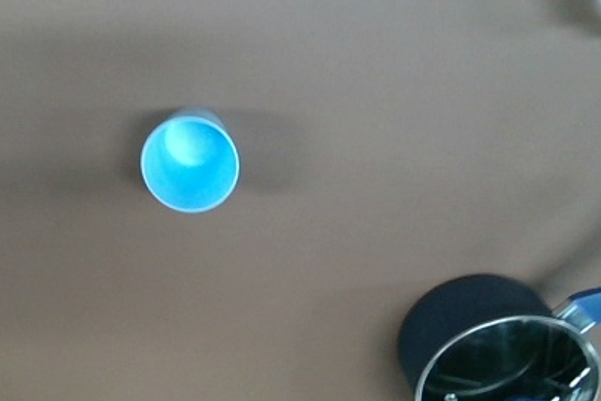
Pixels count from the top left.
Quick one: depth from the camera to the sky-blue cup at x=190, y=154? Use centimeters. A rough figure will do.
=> 53 cm
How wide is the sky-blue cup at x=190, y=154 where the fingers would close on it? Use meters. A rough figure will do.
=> 0.08 m
